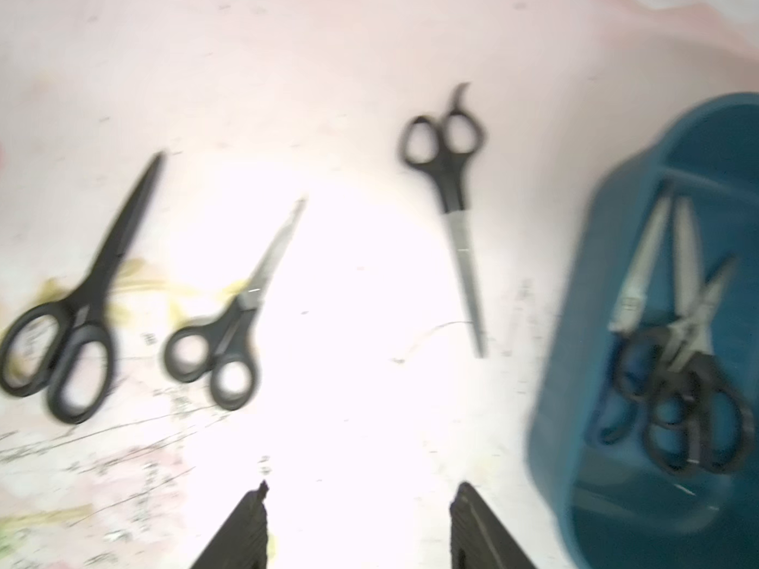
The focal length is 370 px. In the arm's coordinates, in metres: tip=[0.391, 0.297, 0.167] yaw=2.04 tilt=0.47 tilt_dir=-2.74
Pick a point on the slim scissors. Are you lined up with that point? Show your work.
Slim scissors: at (452, 205)
Spot straight below the gripper: (350, 381)
Error right in the picture: about 0.065 m
Error up in the picture: about 0.108 m
Picture right, in the arm's axes = (cos(yaw), sin(yaw)) = (cos(2.04), sin(2.04)) = (-0.452, 0.892)
Picture up, in the arm's axes = (-sin(yaw), cos(yaw)) = (-0.892, -0.452)
Move = error right * picture right + error up * picture up = 0.065 * (-0.452, 0.892) + 0.108 * (-0.892, -0.452) = (-0.126, 0.009) m
Goal = tip + move = (0.391, 0.297) + (-0.126, 0.009) = (0.265, 0.306) m
Length of the move = sqrt((-0.126)^2 + 0.009^2) = 0.126 m
Lined up (within 0.02 m)? 0.126 >= 0.02, so no
